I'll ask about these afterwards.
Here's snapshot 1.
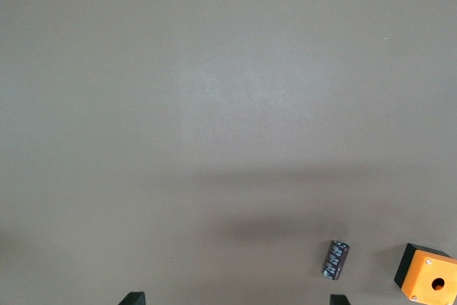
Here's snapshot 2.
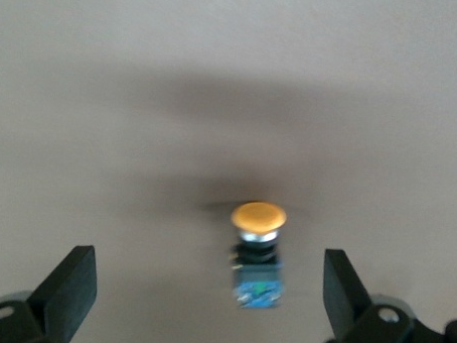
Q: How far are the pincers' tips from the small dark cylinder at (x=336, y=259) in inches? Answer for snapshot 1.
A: Roughly 15.4 in
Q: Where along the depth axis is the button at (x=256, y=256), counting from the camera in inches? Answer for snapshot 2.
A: Roughly 11.7 in
